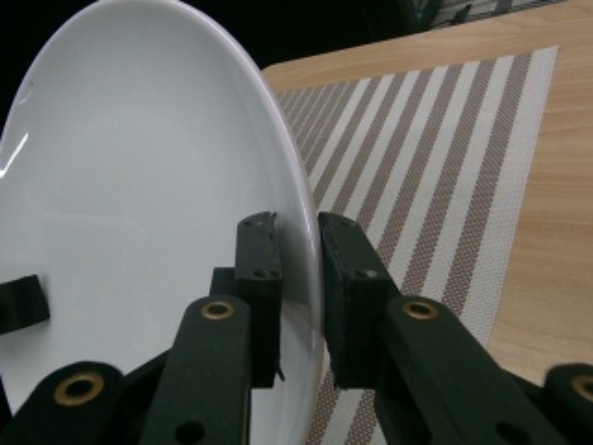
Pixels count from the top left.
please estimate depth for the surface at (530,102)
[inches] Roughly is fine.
11 in
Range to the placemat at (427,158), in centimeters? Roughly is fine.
28 cm
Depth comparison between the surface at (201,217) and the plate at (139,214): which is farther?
the plate at (139,214)
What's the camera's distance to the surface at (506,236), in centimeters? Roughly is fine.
22 cm
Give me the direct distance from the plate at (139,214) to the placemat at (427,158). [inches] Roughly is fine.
8 in
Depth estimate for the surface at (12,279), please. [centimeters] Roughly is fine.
19 cm
